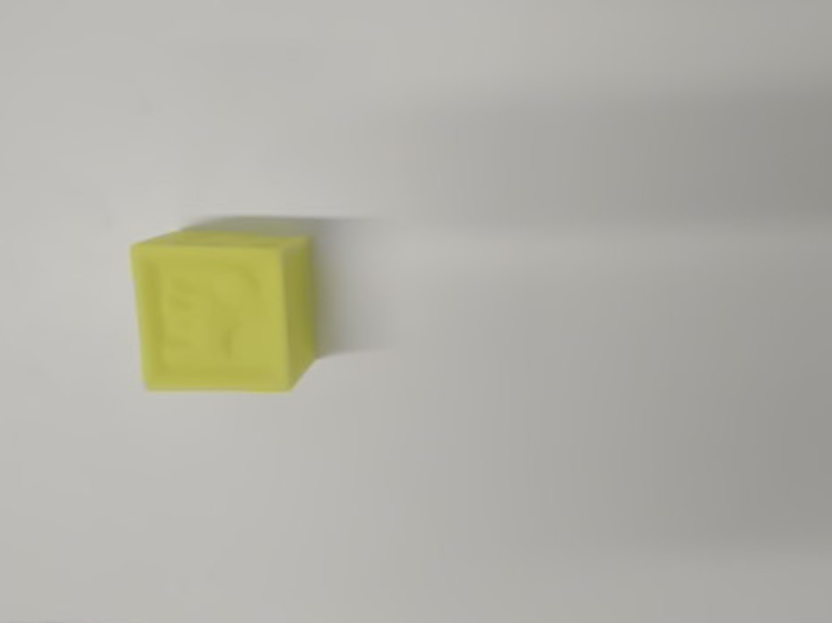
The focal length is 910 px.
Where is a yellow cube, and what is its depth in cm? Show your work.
Pixel: (223, 315)
Edges: (137, 312), (329, 300)
Span in pixels = sqrt((329 - 137)^2 + (312 - 300)^2) = 192 px
True span ≈ 7.8 cm
Distance = focal length * true span / span in pixels = 910 * 7.8 / 192 = 37.0 cm
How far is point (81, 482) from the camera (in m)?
0.406
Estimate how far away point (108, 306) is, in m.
0.384
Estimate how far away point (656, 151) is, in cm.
37.1
